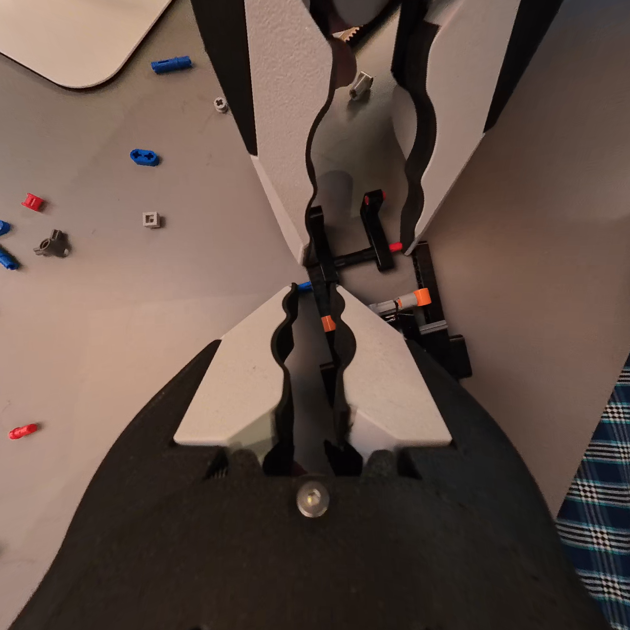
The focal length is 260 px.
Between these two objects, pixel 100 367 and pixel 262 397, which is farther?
pixel 100 367

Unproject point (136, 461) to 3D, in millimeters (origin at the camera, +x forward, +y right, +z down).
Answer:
(59, -40, 32)

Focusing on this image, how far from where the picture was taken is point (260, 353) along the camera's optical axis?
0.088 meters

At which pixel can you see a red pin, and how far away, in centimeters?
[22,431], 14.0 centimeters

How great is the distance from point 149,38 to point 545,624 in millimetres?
295

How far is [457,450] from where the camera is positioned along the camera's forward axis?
0.061 m

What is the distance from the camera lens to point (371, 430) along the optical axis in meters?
0.066

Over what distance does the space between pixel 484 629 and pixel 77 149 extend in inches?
10.12

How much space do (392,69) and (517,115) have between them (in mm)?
118

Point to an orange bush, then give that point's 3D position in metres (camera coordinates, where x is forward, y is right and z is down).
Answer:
(328, 323), at (0.142, 0.007, 0.004)

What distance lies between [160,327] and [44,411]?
0.077 meters

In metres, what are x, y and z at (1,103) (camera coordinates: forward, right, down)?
(0.166, -0.197, -0.133)

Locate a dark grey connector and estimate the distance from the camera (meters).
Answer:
[52, 244], 0.149 meters

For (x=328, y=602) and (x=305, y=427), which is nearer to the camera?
(x=328, y=602)

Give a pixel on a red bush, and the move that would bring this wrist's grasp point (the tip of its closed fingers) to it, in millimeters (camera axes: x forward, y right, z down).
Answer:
(33, 201), offset (3, -164, -50)

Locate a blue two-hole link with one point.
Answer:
(145, 157)

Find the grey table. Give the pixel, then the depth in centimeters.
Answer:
(102, 324), 15.2 centimeters

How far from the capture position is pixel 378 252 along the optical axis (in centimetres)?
14.9

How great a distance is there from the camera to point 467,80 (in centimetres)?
8.6

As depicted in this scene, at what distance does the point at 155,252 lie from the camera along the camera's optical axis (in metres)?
0.157

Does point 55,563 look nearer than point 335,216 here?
Yes

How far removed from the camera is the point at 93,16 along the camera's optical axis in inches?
6.68

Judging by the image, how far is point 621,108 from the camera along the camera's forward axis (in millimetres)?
168
